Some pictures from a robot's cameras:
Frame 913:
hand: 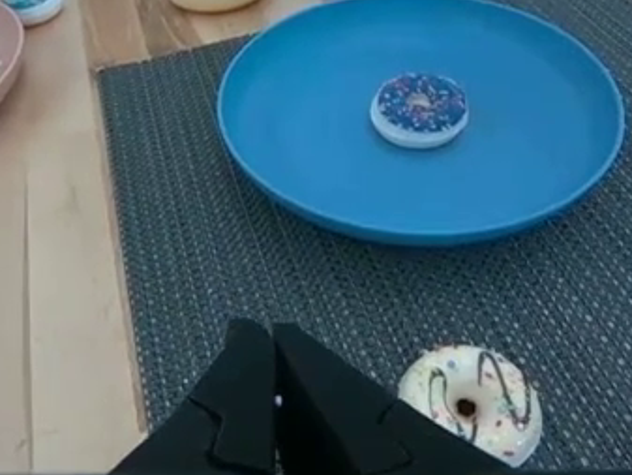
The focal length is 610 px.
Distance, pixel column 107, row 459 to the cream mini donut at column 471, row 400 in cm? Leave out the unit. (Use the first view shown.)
13.9
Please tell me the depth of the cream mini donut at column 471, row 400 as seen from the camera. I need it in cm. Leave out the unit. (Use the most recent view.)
23.7
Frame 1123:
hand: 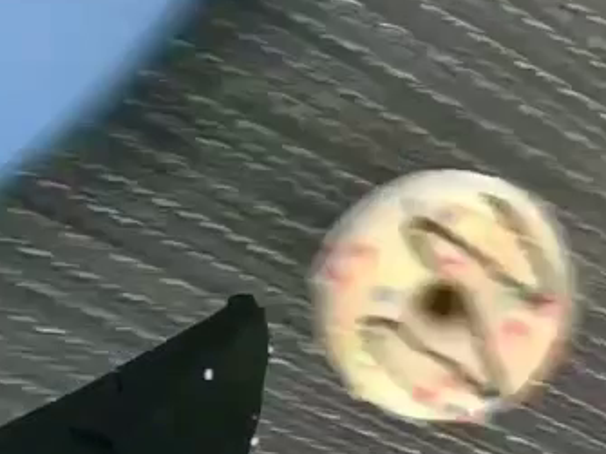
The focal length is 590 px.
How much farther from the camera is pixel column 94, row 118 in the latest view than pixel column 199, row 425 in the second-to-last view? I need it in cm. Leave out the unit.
5.2
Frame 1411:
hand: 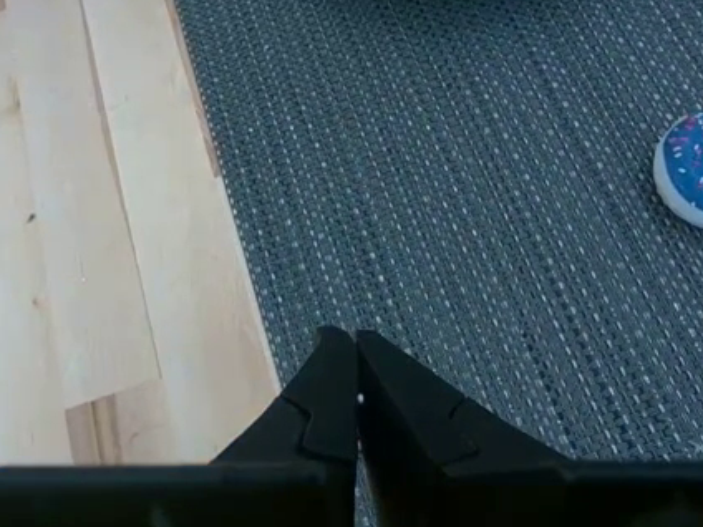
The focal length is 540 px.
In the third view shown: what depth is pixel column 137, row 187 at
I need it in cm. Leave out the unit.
24.1
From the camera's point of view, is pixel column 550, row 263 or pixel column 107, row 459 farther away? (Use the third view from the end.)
pixel column 550, row 263
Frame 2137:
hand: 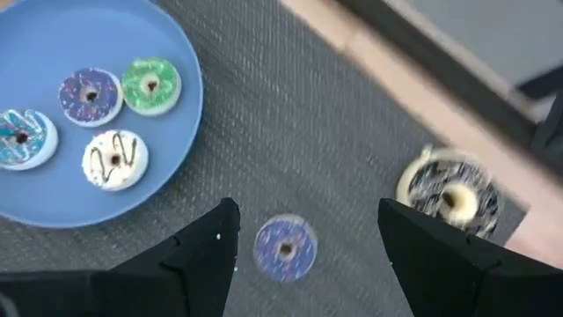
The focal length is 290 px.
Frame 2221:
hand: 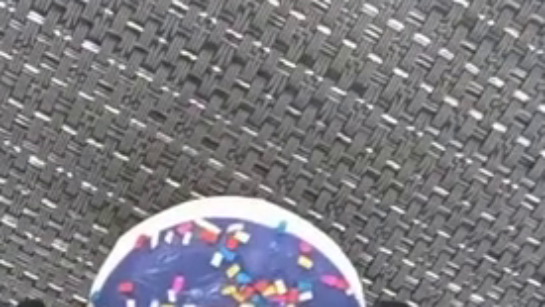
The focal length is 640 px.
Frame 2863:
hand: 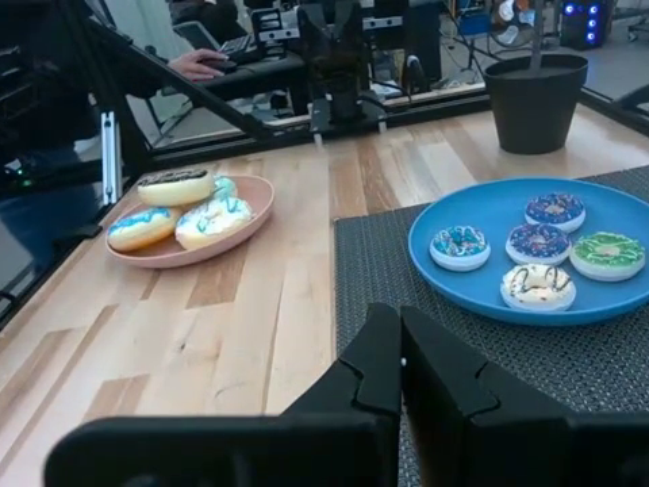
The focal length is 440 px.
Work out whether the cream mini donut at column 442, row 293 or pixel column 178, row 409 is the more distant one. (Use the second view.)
cream mini donut at column 442, row 293
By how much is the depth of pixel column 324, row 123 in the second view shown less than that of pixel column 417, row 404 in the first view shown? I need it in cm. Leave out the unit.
11.2
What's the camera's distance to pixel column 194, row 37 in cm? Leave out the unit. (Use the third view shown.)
26.3
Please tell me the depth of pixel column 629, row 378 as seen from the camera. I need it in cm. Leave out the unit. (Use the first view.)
25.9
